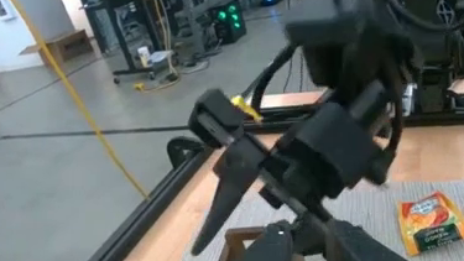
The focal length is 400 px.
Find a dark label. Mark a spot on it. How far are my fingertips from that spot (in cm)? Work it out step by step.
Where the fingertips would meet: at (303, 231), depth ≈ 11.0 cm
Dark label: at (434, 236), depth ≈ 40.4 cm
Ahead = object depth − fingertip depth = 40.4 − 11.0 = 29.4 cm
Right of the fingertips ≈ 16.0 cm
Down from the fingertips ≈ 5.7 cm
Straight-line distance = √(ahead² + right² + down²) = √(29.4² + 16.0² + 5.7²) = 34.0 cm
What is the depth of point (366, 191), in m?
0.515
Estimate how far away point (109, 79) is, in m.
4.814
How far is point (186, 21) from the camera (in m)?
4.547
